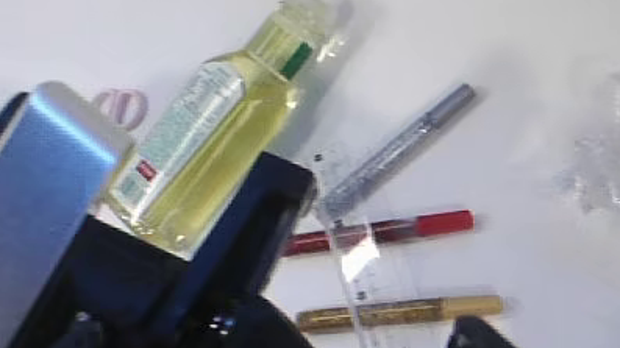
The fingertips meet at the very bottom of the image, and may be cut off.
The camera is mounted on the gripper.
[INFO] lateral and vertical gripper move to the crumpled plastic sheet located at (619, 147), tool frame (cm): 20.9 to the right; 9.6 down
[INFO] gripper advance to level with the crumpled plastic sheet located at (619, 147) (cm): 31.2
